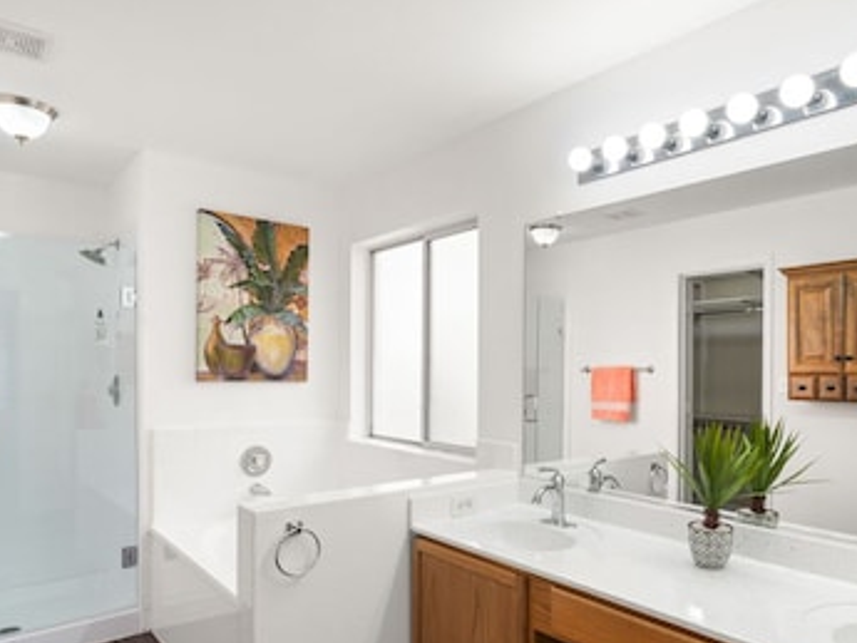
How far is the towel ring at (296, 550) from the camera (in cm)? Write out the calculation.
Opposite edges: (296, 520), (296, 581)
Physical size ≈ 18.9 cm
Size in pixels = 581 − 520 = 61 px
Focal length ≈ 630 px
Depth = focal length × physical size / size in pixels = 630 × 18.9 / 61 = 195.2 cm
